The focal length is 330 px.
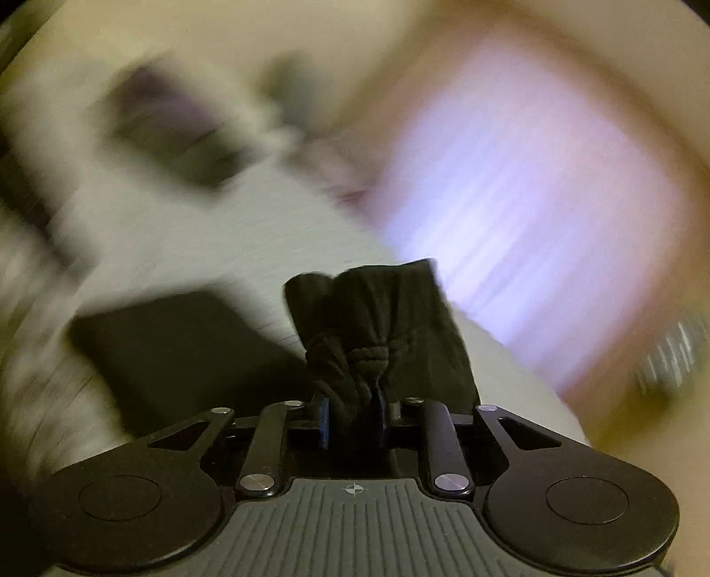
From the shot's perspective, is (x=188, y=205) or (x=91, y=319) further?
(x=188, y=205)

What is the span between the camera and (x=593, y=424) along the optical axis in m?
1.777

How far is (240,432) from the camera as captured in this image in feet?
0.273

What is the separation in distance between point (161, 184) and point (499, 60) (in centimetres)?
225.7

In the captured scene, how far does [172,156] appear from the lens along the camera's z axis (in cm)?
49.2

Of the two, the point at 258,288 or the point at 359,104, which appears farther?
the point at 359,104

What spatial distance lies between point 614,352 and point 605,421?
512mm

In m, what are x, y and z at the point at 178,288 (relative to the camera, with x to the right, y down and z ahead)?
(-0.176, -0.019, 0.293)

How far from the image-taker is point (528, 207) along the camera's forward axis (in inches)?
71.47

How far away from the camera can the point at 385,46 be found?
159.5 centimetres

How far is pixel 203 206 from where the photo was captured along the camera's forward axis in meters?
0.488

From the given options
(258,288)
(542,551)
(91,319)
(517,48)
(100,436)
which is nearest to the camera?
(542,551)

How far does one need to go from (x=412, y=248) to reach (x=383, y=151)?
69.3 centimetres

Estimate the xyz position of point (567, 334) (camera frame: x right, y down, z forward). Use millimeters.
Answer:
(1380, 174, 1818)

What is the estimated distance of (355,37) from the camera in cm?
136.4

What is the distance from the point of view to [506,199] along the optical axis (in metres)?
1.855

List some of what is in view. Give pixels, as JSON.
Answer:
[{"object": "garment", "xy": [377, 320]}]

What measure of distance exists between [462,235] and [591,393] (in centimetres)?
141.1
